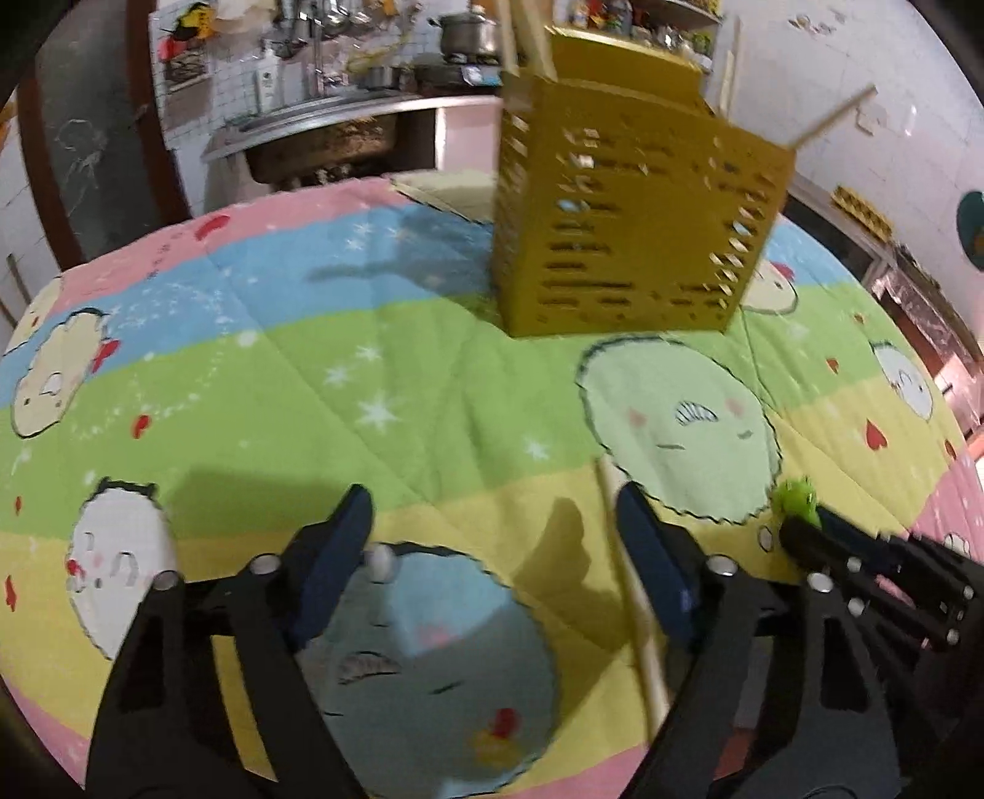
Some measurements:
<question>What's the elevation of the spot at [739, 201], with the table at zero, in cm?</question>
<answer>8.5 centimetres</answer>
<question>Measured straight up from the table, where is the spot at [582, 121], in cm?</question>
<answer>10.7 centimetres</answer>
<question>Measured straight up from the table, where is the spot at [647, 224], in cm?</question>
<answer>6.3 centimetres</answer>
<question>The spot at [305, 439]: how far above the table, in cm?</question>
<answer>0.0 centimetres</answer>
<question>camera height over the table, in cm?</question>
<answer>13.4 centimetres</answer>
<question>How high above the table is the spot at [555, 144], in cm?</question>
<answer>9.6 centimetres</answer>
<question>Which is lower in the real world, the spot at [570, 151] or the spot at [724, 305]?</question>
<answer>the spot at [724, 305]</answer>
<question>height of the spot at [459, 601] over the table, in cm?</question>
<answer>0.0 centimetres</answer>
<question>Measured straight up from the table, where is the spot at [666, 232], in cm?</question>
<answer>6.0 centimetres</answer>
